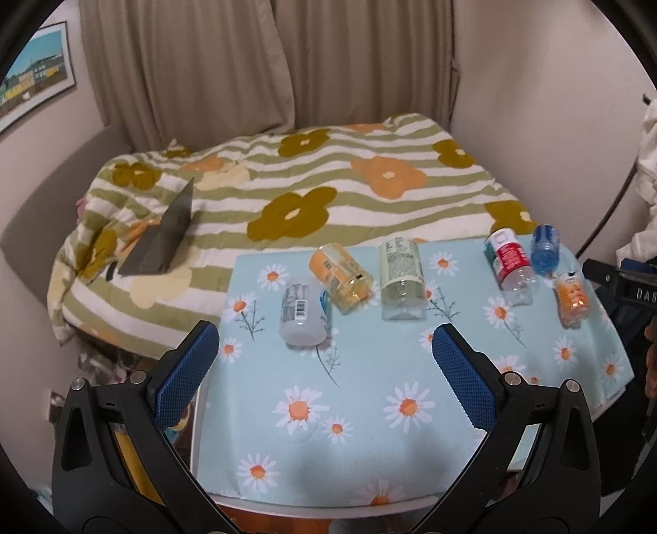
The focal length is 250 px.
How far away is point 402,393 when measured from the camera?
0.265m

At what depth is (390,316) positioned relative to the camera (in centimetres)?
34.2

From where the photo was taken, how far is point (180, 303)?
2.038 feet

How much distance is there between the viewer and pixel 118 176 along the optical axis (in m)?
0.817

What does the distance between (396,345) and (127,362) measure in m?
1.128

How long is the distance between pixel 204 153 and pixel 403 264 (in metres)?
1.385

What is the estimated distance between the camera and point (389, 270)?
0.330 m

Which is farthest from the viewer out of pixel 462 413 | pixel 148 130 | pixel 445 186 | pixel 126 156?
pixel 148 130

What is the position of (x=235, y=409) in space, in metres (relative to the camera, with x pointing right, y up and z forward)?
(-0.116, -0.200, 0.259)

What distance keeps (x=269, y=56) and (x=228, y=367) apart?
132.3 centimetres

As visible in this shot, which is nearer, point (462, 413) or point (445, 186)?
point (462, 413)

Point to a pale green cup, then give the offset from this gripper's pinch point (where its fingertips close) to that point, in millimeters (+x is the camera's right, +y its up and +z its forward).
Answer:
(401, 279), offset (96, -1, 180)

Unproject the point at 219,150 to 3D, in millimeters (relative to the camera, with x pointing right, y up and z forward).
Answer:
(-579, 549, 1200)

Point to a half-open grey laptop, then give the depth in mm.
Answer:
(164, 238), 629 mm

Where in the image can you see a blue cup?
(545, 249)

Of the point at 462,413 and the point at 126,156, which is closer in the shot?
the point at 462,413

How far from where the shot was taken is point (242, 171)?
101.9 cm

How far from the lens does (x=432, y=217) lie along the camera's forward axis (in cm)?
66.4

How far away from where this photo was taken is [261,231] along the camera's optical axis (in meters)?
0.768

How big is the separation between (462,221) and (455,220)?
0.070 ft

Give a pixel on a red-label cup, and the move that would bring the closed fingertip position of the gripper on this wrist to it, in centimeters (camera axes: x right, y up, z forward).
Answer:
(511, 263), offset (29.1, 1.6, 18.8)

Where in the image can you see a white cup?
[303, 311]

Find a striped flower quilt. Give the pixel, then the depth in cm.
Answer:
[329, 185], 85.0 cm
